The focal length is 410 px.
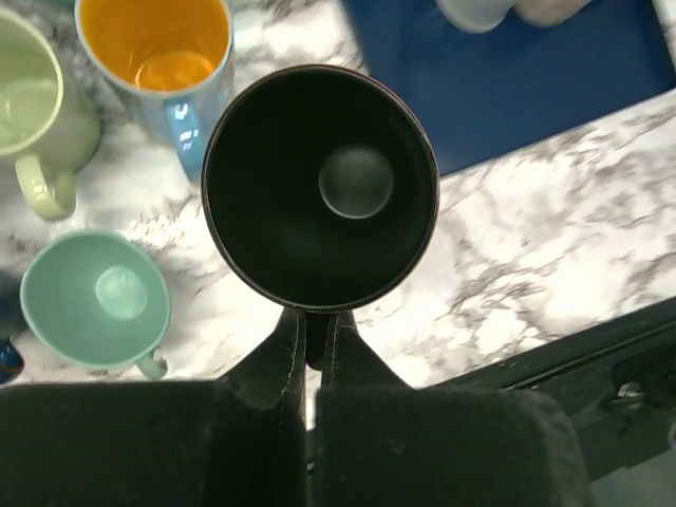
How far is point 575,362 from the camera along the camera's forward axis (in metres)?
0.437

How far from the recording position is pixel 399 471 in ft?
0.097

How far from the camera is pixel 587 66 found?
445 millimetres

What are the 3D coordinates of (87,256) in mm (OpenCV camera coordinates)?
(-183, -2, 295)

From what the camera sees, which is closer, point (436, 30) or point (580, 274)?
point (436, 30)

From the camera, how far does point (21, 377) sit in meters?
0.312

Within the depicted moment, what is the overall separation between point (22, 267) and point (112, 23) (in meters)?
0.193

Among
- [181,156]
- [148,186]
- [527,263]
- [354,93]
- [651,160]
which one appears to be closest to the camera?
[354,93]

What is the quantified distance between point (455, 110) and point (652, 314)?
1.065 feet

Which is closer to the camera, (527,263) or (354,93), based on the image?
(354,93)

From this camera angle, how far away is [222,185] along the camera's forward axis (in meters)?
0.115

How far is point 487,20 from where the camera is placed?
0.400 metres

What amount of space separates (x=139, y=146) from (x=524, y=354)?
0.410m

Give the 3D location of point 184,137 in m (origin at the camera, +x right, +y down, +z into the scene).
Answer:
(-0.094, -0.073, 0.248)

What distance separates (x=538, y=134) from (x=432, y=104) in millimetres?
122

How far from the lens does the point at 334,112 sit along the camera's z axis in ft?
0.414

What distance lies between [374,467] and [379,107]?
0.106 m

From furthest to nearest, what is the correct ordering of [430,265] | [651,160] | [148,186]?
1. [651,160]
2. [430,265]
3. [148,186]

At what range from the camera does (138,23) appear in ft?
0.911

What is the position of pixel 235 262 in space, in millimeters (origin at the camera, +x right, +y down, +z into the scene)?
(-29, 1, 113)

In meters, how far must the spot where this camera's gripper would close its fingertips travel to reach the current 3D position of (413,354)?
0.264

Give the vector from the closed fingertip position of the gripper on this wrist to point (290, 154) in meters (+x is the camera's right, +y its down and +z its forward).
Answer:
(-0.010, -0.053, -0.013)

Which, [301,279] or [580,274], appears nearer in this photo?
[301,279]

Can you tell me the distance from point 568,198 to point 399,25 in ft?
0.815

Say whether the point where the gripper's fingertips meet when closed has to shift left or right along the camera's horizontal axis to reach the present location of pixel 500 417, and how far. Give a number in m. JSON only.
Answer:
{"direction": "right", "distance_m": 0.019}

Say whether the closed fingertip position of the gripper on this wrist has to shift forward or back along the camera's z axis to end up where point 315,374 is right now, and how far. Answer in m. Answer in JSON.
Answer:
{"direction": "back", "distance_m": 0.066}

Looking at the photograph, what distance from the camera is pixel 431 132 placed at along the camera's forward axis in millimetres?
395
